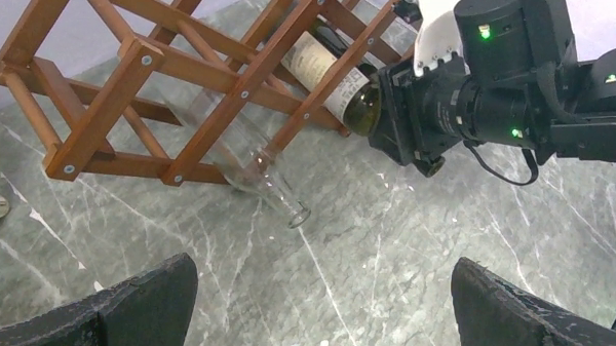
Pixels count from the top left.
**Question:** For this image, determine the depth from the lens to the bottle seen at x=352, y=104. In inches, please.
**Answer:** 19.8

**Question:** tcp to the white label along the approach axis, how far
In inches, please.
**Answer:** 15.0

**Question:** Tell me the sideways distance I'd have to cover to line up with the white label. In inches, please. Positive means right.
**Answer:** -1.3

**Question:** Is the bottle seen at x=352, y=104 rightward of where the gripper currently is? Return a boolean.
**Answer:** true

